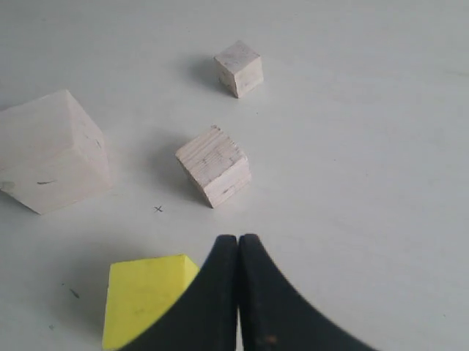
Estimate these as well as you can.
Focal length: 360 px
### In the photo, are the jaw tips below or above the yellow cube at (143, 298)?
Above

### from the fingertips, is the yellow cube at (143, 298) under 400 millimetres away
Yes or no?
Yes

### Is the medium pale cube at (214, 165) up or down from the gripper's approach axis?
Down

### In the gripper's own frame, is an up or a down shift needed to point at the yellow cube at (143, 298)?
Down

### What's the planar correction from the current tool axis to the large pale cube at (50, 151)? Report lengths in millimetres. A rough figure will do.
Left: 163 millimetres, down: 31 millimetres

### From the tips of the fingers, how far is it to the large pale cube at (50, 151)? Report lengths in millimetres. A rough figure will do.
Around 267 millimetres

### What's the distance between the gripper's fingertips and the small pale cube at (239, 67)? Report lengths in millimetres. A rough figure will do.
Around 306 millimetres

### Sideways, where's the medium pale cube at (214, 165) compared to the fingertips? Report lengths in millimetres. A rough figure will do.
Left: 16 millimetres

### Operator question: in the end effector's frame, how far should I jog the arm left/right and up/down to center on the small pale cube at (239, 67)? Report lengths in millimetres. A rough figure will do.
Right: 9 millimetres, up: 33 millimetres

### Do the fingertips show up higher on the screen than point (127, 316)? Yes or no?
Yes

